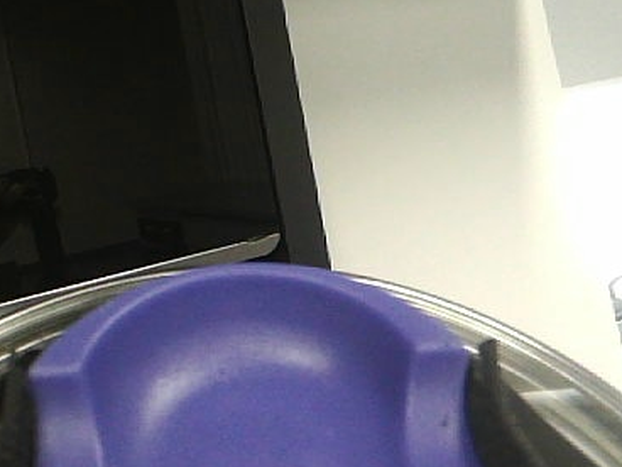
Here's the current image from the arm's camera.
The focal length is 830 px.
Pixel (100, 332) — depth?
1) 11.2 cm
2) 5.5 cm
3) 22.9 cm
1
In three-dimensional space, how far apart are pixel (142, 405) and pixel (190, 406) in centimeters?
0.6 cm
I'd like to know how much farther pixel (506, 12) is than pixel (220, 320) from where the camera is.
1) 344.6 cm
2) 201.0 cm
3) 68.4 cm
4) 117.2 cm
3
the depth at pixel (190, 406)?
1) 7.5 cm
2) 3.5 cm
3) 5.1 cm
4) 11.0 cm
4
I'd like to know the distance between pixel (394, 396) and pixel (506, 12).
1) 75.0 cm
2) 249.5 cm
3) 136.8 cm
1
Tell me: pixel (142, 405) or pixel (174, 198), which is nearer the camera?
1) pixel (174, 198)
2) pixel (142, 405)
2
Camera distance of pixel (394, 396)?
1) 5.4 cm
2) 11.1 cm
2
